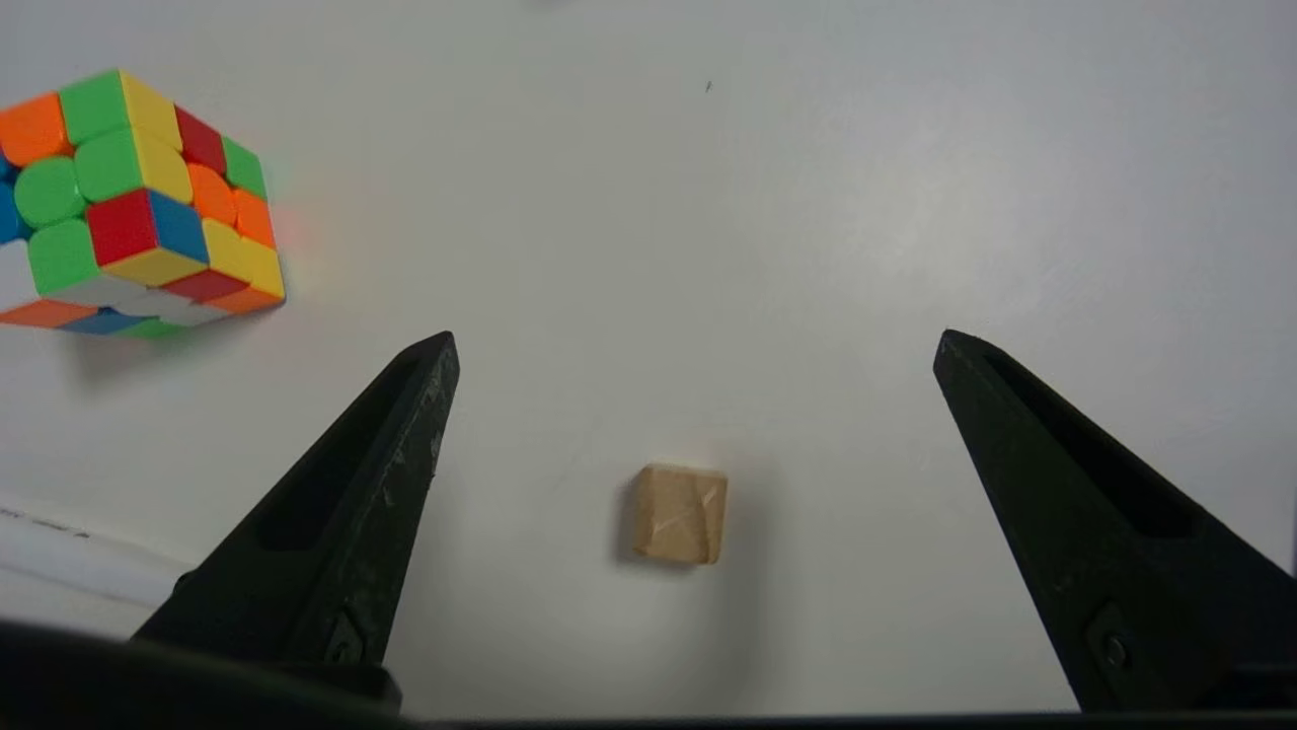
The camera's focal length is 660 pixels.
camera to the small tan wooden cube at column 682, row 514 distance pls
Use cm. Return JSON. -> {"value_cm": 19.8}
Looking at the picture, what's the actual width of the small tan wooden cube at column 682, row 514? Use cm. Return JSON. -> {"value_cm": 2.9}
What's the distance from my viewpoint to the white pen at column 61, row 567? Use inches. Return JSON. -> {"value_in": 9.4}
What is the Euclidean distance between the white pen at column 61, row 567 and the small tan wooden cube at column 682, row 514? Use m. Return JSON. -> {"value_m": 0.232}
